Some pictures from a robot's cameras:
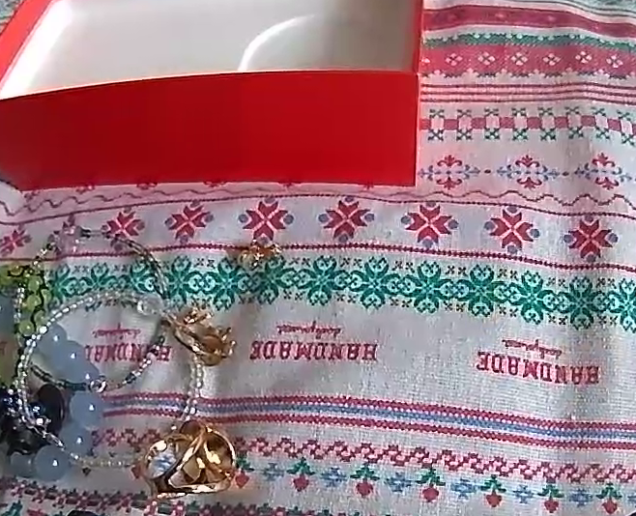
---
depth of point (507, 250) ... 19.2 centimeters.
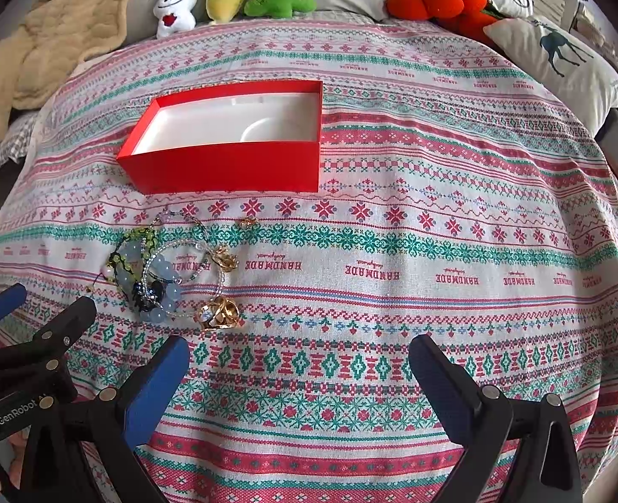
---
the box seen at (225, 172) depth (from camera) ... 19.5 centimeters.
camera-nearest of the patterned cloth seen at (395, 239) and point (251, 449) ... Point (251, 449).
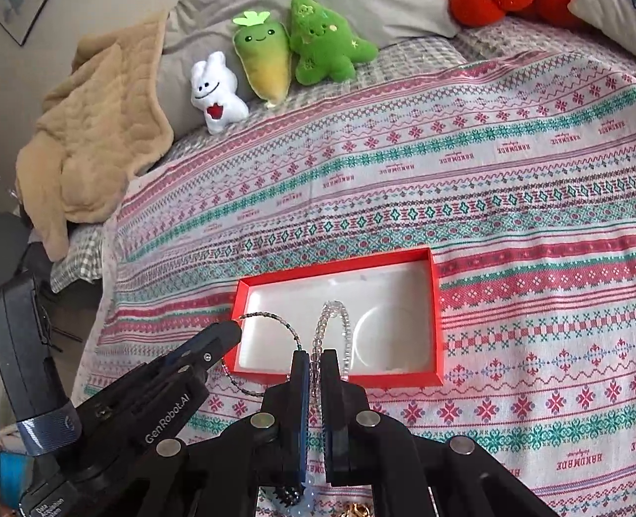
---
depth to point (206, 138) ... 65.8 centimeters.
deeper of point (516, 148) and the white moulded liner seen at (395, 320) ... Point (516, 148).
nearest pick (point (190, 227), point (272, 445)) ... Point (272, 445).
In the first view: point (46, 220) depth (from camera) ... 23.4 centimeters.
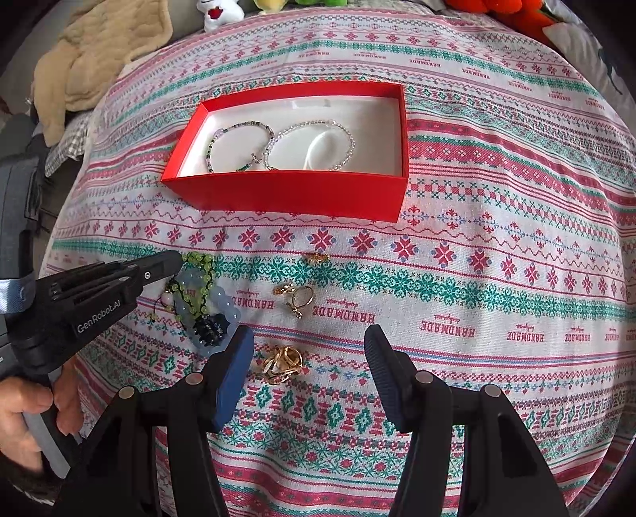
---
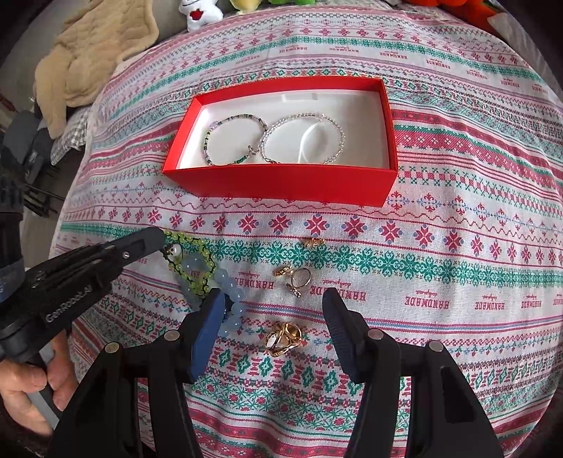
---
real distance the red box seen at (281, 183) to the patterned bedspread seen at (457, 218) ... 14.6 centimeters.
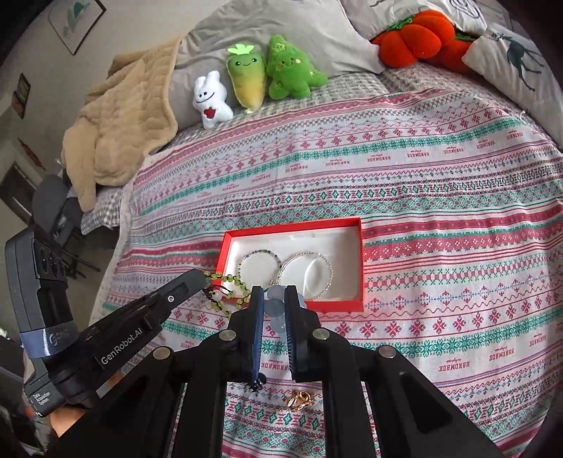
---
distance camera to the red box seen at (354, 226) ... 23.2 centimeters.
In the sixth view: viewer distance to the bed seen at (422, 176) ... 26.6 centimeters.
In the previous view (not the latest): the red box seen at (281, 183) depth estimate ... 15.1 centimeters.
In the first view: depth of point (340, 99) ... 18.5 centimeters.
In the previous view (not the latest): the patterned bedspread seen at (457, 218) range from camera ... 12.8 centimeters.
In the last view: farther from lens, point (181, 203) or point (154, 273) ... Point (181, 203).
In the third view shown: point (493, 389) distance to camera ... 18.0 centimeters.
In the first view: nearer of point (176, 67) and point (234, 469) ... Point (234, 469).
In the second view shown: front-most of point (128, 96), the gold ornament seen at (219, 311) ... The gold ornament seen at (219, 311).
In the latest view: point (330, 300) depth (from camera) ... 21.0 centimeters.
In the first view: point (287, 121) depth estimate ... 19.6 centimeters.
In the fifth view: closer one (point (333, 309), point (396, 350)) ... Point (396, 350).
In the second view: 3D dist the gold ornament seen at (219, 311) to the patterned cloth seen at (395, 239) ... 13.8 centimeters.
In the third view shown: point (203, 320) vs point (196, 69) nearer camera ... Point (203, 320).
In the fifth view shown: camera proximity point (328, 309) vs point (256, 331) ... Point (328, 309).
